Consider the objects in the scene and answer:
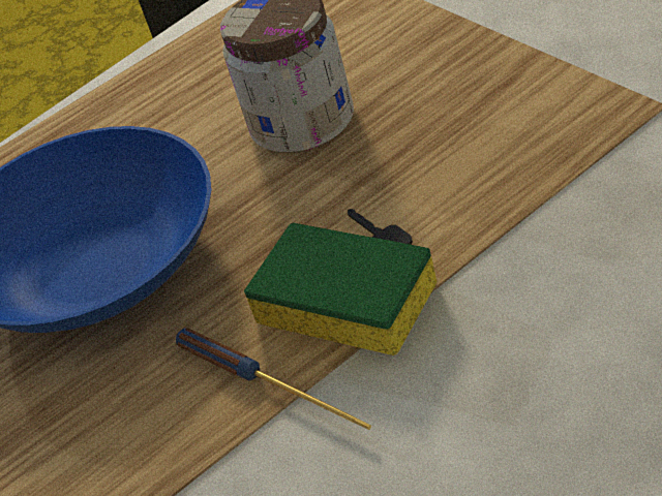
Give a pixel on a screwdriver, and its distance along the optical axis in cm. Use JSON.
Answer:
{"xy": [244, 367], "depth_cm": 67.2}

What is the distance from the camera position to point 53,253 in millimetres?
798

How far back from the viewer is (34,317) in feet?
2.450

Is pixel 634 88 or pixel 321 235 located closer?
pixel 321 235

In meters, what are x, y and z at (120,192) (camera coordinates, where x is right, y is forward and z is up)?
(-0.149, 0.821, 0.039)

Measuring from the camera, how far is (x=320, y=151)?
823mm

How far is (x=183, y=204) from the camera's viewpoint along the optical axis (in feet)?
2.581

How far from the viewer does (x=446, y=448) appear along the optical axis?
618 mm

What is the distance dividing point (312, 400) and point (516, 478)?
0.123 meters

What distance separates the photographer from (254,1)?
0.804 meters

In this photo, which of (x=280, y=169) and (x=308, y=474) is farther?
(x=280, y=169)

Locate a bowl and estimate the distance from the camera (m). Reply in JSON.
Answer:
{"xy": [74, 229], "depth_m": 0.812}

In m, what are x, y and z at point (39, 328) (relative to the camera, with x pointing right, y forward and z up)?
(-0.175, 0.695, -0.048)

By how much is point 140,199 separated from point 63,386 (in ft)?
0.527

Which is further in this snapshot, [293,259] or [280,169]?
[280,169]

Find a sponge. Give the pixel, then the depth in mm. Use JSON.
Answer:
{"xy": [342, 287], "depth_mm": 677}

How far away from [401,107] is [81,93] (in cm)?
28.0

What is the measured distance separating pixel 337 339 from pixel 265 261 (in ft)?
0.224

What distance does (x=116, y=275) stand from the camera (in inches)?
30.22

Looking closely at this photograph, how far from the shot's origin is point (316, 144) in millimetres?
817

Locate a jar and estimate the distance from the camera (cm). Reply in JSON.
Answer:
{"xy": [287, 72], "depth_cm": 77.4}
